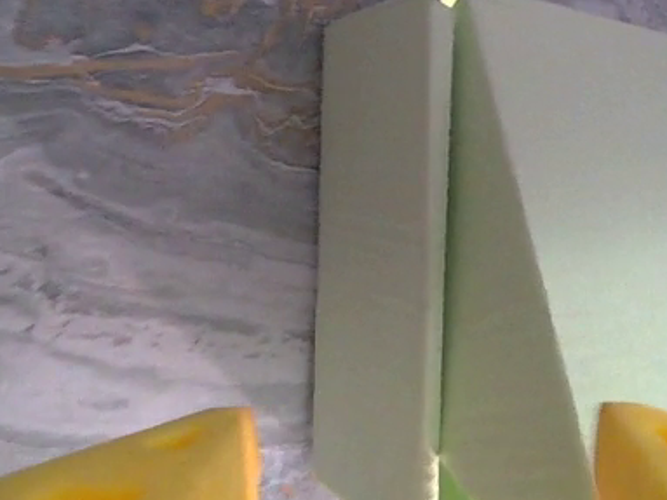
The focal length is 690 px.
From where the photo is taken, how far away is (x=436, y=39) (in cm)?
11.6

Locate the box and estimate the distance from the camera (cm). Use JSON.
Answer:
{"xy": [631, 256], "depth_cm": 12.4}

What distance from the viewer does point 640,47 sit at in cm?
14.3

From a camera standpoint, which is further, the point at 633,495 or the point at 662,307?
the point at 662,307

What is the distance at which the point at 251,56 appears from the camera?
0.464 ft

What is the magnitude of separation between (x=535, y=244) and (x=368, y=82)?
0.047 meters

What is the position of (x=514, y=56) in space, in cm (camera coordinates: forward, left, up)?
(11.8, -3.3, 3.5)

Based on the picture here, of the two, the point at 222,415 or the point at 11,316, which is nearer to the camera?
the point at 222,415

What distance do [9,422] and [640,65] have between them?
0.143 metres

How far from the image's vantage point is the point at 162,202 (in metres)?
0.137

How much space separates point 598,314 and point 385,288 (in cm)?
4.0

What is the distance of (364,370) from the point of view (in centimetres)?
14.1

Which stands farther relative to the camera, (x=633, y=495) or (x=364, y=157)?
(x=364, y=157)

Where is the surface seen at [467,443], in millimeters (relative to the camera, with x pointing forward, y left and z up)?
(124, -24, -34)

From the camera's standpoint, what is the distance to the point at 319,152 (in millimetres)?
153

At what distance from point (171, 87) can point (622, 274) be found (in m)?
0.093

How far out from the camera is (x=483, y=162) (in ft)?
0.379

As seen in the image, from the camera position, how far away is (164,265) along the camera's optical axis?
140 mm
